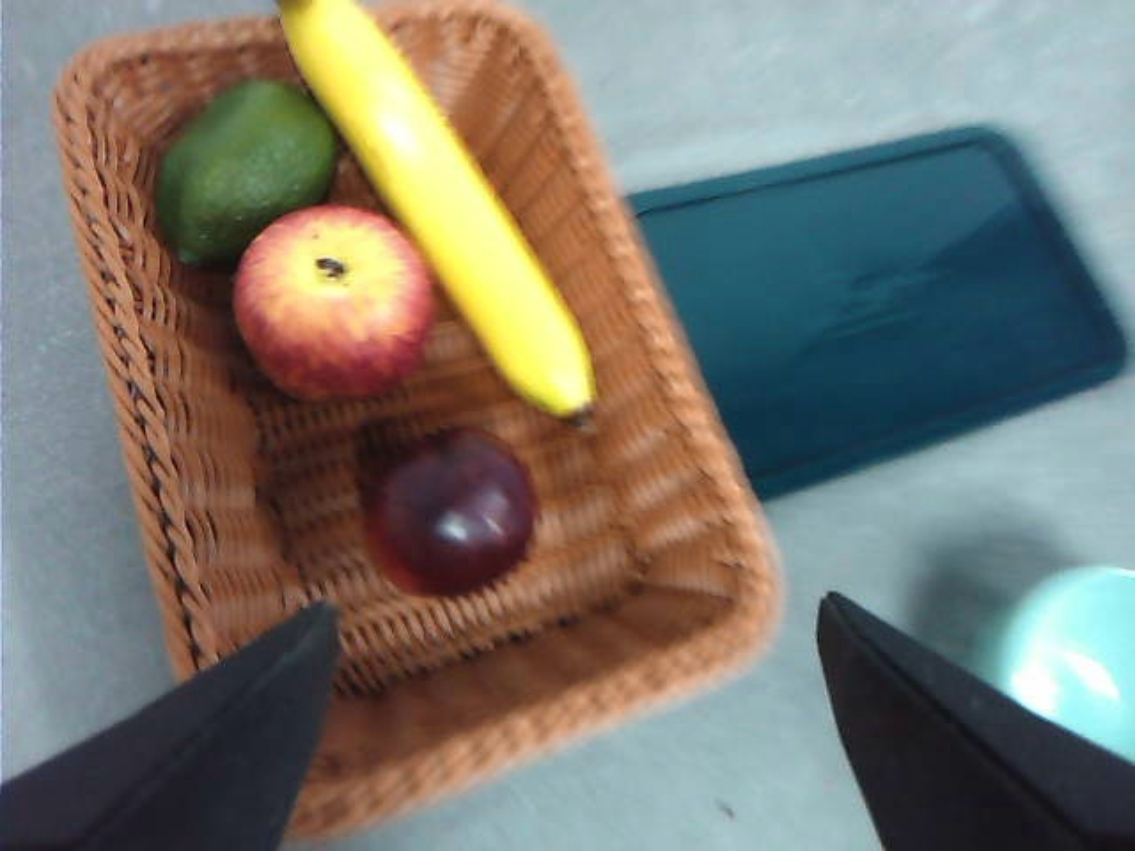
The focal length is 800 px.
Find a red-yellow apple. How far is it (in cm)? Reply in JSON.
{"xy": [334, 298], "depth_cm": 27.0}
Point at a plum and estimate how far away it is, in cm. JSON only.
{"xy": [453, 511], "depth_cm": 26.1}
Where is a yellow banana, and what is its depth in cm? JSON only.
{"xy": [446, 197], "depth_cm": 31.3}
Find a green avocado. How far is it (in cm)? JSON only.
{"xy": [242, 163], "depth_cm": 29.3}
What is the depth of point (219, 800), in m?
0.090
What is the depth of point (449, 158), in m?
0.318
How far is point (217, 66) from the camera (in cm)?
31.5
